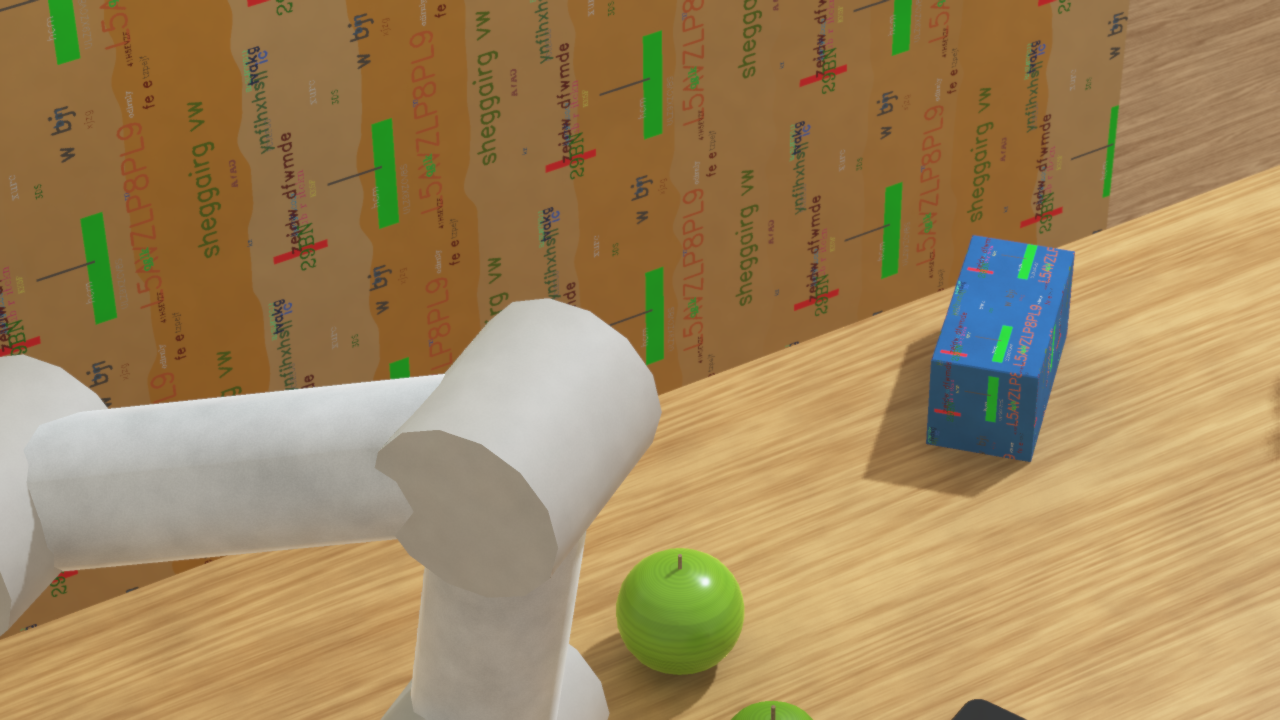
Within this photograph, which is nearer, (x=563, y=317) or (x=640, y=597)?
(x=563, y=317)

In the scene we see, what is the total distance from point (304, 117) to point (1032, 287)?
52.3 centimetres

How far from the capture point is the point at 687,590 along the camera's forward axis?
6.332 ft

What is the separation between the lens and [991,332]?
2.10 metres

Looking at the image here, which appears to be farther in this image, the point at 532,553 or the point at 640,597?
the point at 640,597

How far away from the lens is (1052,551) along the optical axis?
2051 mm

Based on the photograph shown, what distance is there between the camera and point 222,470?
1598 millimetres

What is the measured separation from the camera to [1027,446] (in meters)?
2.11

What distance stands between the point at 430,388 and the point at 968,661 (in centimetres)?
50.9

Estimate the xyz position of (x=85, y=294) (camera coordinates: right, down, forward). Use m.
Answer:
(-0.382, -0.045, 2.285)

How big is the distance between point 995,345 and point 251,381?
1.955 ft

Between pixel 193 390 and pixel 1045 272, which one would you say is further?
pixel 193 390

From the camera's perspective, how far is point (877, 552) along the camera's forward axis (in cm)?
205.2

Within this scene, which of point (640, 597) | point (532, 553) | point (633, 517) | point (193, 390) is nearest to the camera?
point (532, 553)

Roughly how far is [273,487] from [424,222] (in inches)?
32.48

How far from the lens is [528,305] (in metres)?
1.63

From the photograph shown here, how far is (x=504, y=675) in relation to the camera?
5.485ft

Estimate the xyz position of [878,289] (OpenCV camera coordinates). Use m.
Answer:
(0.194, -0.057, 2.693)

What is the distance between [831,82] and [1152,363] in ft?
1.46

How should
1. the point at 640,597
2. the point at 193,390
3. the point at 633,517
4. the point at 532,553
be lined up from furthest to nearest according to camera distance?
the point at 193,390
the point at 633,517
the point at 640,597
the point at 532,553

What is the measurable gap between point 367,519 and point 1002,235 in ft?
4.02

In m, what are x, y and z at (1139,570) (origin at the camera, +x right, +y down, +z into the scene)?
(0.307, 0.129, 2.038)

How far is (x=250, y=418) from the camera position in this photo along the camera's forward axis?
1607 millimetres
